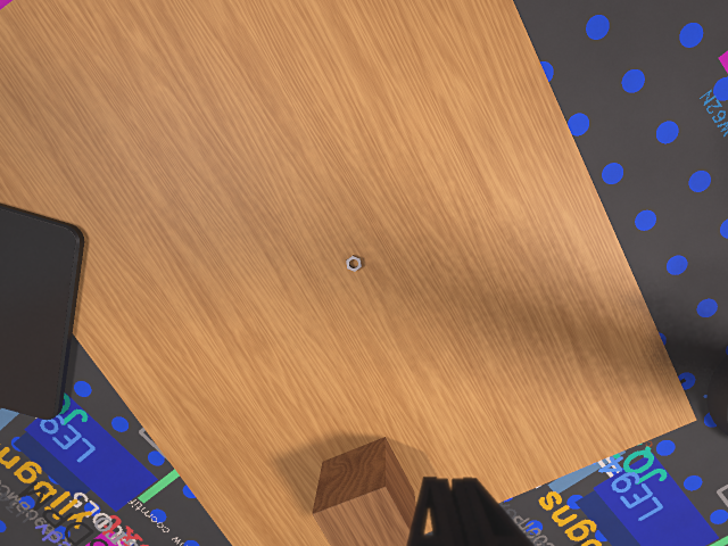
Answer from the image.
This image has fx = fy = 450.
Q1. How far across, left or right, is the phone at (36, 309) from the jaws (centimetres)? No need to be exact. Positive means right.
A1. -25

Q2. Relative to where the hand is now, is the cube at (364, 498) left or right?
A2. left

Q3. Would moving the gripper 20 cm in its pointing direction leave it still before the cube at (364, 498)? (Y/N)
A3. N.

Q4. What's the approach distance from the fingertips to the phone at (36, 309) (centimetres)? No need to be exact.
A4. 22

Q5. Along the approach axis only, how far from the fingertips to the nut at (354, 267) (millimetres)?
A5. 216

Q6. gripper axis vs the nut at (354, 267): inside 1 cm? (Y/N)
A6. N.

